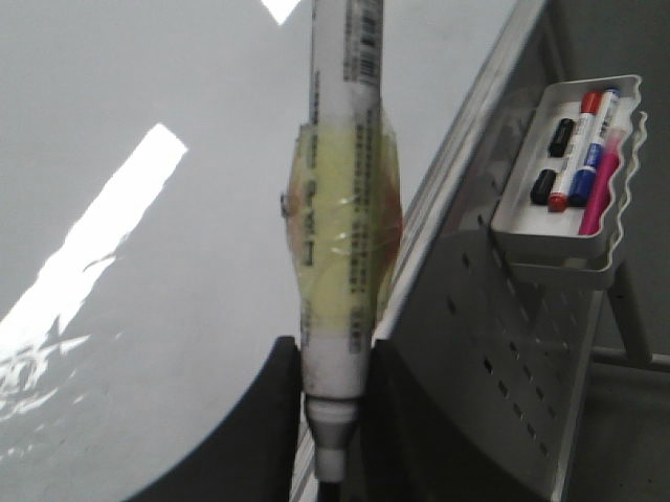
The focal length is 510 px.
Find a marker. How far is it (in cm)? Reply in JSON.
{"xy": [340, 124], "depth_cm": 10.8}
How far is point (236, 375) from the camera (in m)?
0.217
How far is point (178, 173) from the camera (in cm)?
25.5
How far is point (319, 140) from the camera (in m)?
0.109
